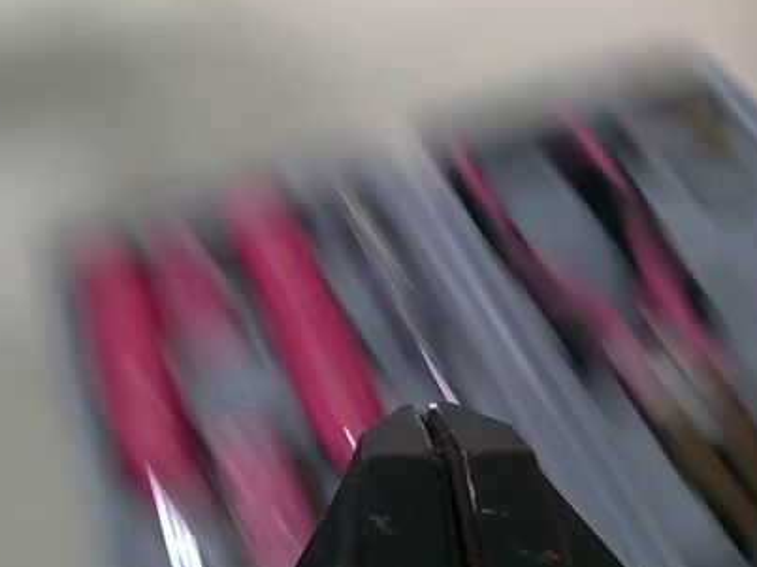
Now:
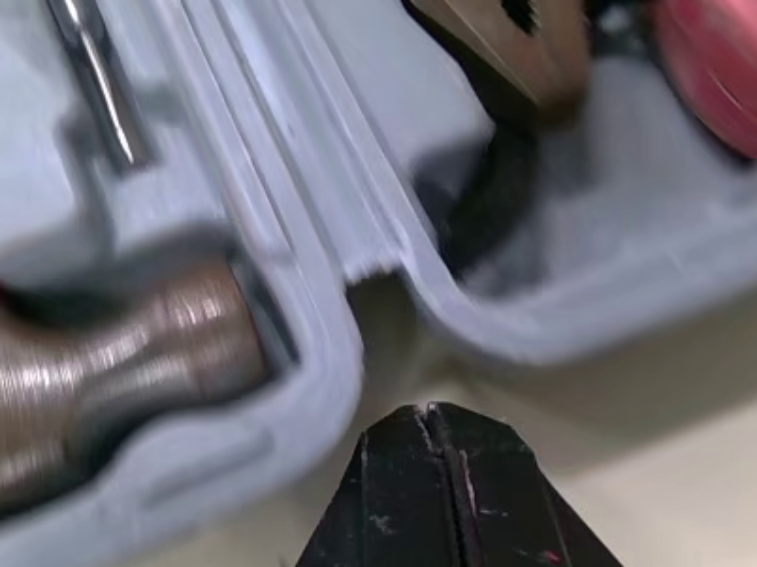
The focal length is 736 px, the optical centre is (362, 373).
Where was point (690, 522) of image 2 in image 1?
out of view
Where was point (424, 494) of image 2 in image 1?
on the gripper
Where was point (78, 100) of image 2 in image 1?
out of view
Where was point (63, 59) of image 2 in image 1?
hidden
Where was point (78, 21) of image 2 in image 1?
hidden
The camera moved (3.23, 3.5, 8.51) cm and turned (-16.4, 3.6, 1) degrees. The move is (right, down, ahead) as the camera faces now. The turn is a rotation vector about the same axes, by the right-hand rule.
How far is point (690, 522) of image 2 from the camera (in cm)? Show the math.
In image 1: out of view, so can't triangulate
Depth by eye ~ 9.6 cm
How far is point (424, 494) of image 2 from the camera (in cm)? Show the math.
In image 1: it moves with the camera, so can't triangulate
Depth by eye ~ 7.5 cm
